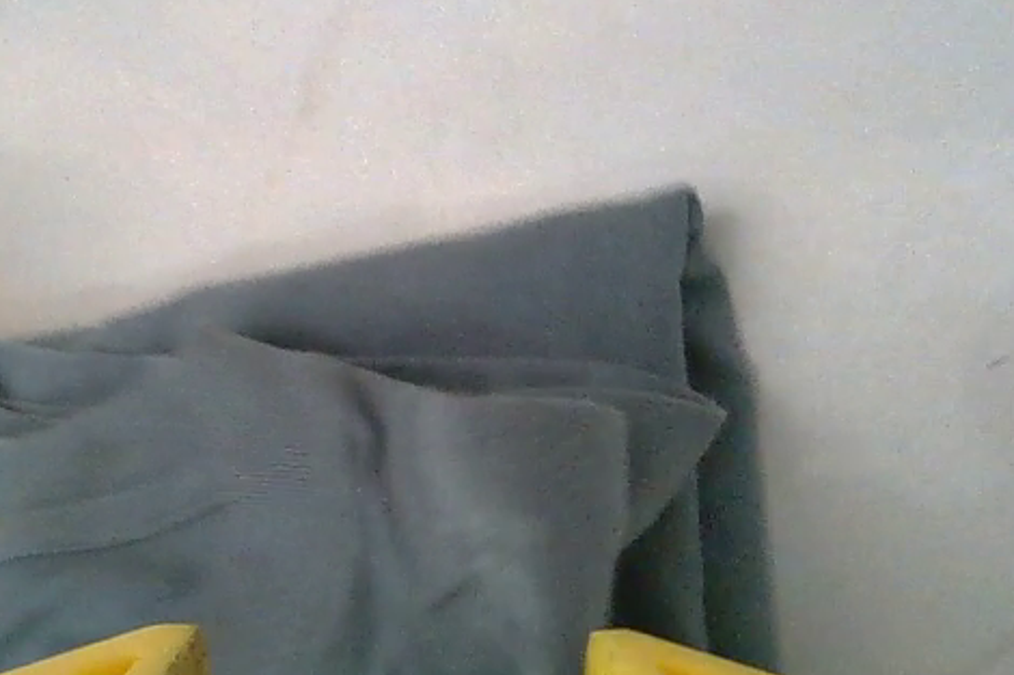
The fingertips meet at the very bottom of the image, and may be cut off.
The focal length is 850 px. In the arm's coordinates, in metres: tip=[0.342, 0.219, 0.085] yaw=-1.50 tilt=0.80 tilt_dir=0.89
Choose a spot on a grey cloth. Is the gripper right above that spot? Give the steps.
Grey cloth: pixel (380, 469)
Going straight down, the gripper lands at: (513, 621)
Gap right in the picture ≈ -0.030 m
Gap up in the picture ≈ 0.018 m
Picture right, in the arm's axes = (cos(yaw), sin(yaw)) = (cos(-1.50), sin(-1.50)) = (0.071, -0.997)
Picture up, in the arm's axes = (-sin(yaw), cos(yaw)) = (0.997, 0.071)
Move = gap right · picture right + gap up · picture up = -0.030 · (0.071, -0.997) + 0.018 · (0.997, 0.071) = (0.016, 0.031) m
New position = tip + move = (0.342, 0.219) + (0.016, 0.031) = (0.358, 0.250) m
Distance to move = √(0.016² + 0.031²) = 0.035 m
Lined up (within 0.02 m)? 0.035 ≥ 0.02, so no
